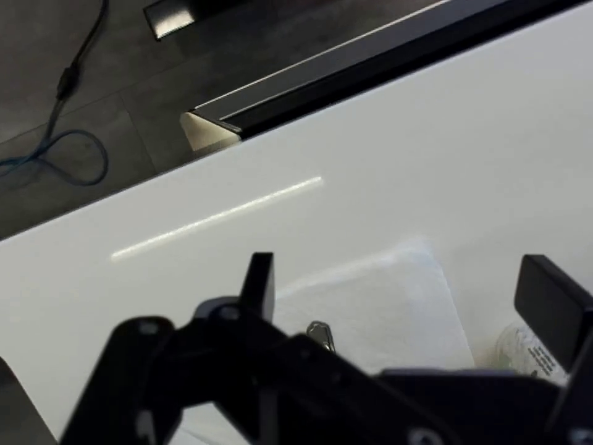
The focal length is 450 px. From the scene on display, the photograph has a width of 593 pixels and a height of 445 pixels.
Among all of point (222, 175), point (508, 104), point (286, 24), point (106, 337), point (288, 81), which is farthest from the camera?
point (286, 24)

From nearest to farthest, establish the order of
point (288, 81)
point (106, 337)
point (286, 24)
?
point (288, 81) < point (106, 337) < point (286, 24)

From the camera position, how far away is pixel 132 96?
1264mm

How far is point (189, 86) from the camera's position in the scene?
1238 mm

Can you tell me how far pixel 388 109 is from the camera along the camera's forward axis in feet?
1.07

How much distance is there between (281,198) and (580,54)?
0.23 metres

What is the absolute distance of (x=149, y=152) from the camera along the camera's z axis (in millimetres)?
1303

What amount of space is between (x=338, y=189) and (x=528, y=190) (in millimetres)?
140

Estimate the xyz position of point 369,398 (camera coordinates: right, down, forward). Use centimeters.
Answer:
(1.2, 3.0, 7.7)

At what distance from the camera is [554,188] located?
0.33m

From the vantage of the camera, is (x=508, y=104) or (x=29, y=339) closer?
(x=508, y=104)

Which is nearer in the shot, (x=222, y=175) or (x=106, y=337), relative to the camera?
(x=222, y=175)

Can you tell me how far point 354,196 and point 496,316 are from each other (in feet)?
0.50

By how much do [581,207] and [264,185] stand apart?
239 mm

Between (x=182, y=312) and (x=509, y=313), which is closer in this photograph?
(x=509, y=313)

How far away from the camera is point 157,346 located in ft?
0.33

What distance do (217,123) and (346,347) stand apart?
221mm

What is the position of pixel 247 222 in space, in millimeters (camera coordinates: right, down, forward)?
(-39, 0, 363)

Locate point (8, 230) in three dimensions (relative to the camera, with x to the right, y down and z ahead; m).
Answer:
(-0.887, 0.026, 1.424)

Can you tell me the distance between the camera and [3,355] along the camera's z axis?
42.0 centimetres

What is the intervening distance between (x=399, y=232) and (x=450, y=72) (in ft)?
0.40

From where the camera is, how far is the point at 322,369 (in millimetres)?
87

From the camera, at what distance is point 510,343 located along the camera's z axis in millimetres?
349
